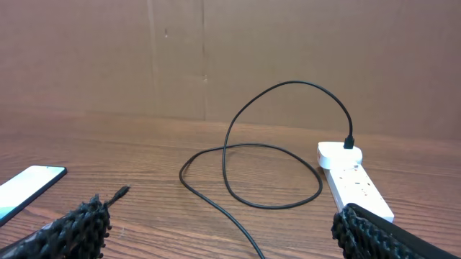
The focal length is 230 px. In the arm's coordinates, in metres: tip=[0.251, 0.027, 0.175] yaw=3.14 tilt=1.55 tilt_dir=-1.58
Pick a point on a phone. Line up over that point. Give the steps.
Phone: pixel (24, 187)
Where the gripper would land: below the picture
Gap right in the picture ≈ -0.332 m
Gap up in the picture ≈ 0.228 m
Picture right, in the arm's axes = (cos(yaw), sin(yaw)) = (cos(3.14), sin(3.14)) = (-1.000, 0.002)
Picture up, in the arm's axes = (-sin(yaw), cos(yaw)) = (-0.002, -1.000)
Move = gap right · picture right + gap up · picture up = -0.332 · (-1.000, 0.002) + 0.228 · (-0.002, -1.000) = (0.332, -0.229) m
Goal = tip + move = (0.251, 0.027) + (0.332, -0.229) = (0.583, -0.202) m
Distance to move = √(0.332² + (-0.229)²) = 0.403 m
Lined up before moving (within 0.02 m)? 0.403 ≥ 0.02, so no
